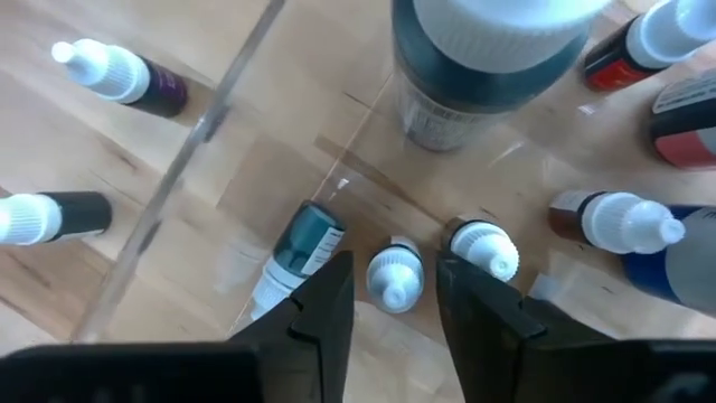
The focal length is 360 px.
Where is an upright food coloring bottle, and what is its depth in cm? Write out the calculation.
Position in the image: (394, 272)
Edges: (366, 274), (423, 274)
Size in pixels = 423 − 366 = 57 px
Real size ≈ 1.7 cm
Depth = focal length × real size ÷ size in pixels = 360 × 1.7 ÷ 57 = 10.7 cm
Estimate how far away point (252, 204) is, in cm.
15.0
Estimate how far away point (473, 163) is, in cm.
14.2
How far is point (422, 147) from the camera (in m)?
0.142
